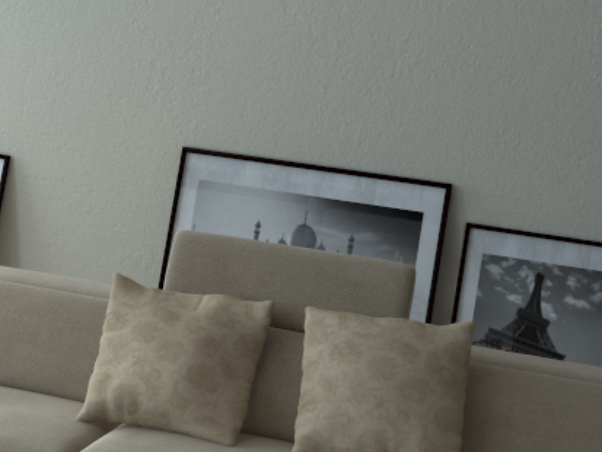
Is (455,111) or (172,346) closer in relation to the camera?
(172,346)

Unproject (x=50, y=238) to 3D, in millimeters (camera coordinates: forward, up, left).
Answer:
(5827, -56, 1140)

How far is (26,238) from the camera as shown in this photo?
5851 millimetres

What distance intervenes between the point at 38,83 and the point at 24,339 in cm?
198

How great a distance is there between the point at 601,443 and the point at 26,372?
1759 millimetres

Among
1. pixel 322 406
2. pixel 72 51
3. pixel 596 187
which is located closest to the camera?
pixel 322 406

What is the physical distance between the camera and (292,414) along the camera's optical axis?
3.91 metres

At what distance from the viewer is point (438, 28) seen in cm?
540

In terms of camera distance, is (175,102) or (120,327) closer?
(120,327)

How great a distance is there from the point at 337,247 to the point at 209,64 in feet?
3.20

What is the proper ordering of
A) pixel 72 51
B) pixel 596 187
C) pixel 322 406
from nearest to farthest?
pixel 322 406
pixel 596 187
pixel 72 51

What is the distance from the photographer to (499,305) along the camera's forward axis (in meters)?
5.37

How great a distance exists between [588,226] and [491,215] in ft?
1.27

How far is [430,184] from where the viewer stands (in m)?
5.44

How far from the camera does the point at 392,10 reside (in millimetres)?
5439

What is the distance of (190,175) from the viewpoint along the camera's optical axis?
563 centimetres

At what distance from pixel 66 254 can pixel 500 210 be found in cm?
194

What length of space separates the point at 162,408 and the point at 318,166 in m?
1.97

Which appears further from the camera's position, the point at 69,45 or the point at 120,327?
the point at 69,45

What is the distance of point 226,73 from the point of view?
5603mm

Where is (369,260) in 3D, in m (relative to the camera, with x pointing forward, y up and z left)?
(4.07, -0.11, -0.21)

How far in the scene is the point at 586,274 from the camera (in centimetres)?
532

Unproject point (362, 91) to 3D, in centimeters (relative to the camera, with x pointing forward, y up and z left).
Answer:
(549, 57, -26)
